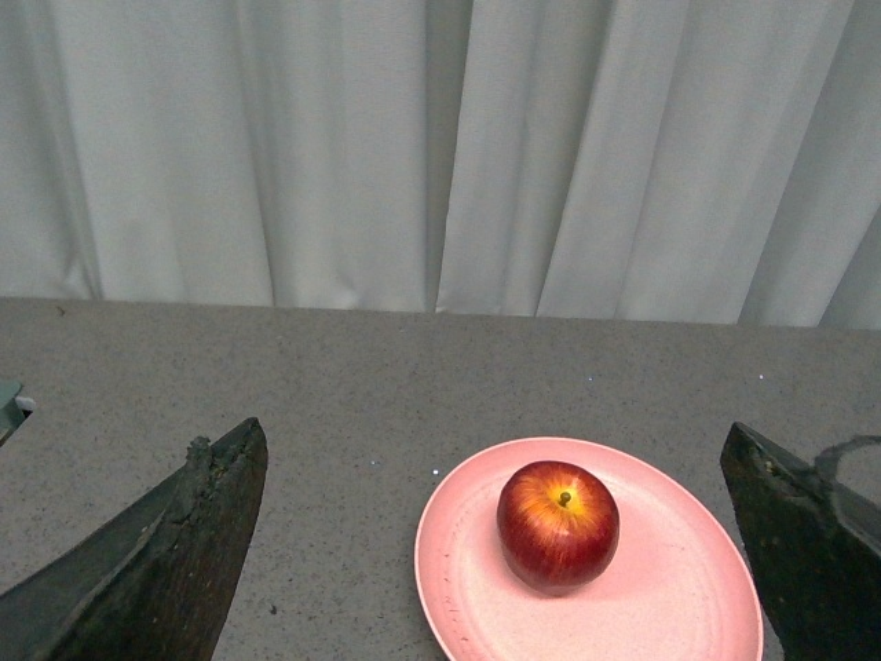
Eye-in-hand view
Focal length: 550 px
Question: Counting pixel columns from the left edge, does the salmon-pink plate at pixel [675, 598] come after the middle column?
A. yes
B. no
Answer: A. yes

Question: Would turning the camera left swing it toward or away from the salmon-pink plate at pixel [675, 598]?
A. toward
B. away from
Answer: B. away from

